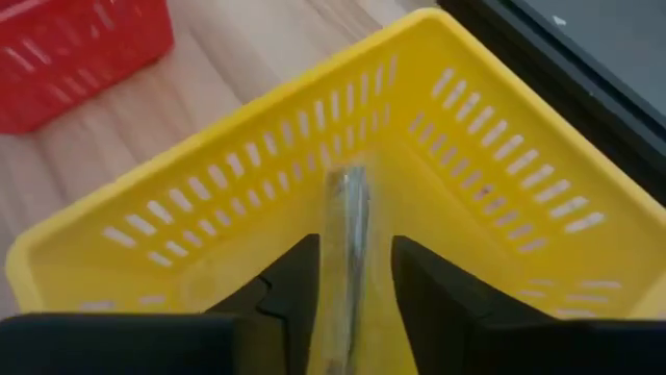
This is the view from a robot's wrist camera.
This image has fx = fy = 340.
foreground pick, the yellow basket located at x=500, y=198 vs the spot at pixel x=252, y=95:
The yellow basket located at x=500, y=198
direct distance the spot at pixel x=557, y=224–the yellow basket located at x=500, y=198:
22 mm
range the spot at pixel x=383, y=318 to the spot at pixel x=299, y=66:
131 mm
the spot at pixel x=384, y=126–the spot at pixel x=252, y=95 distance:
70 mm
nearest to cam (the spot at pixel x=383, y=318|the spot at pixel x=299, y=66):
The spot at pixel x=383, y=318
estimated depth of the spot at pixel x=419, y=64:
128 mm
nearest to cam (the spot at pixel x=384, y=126|the spot at pixel x=557, y=224):
The spot at pixel x=557, y=224
depth of the spot at pixel x=258, y=269:
139 mm
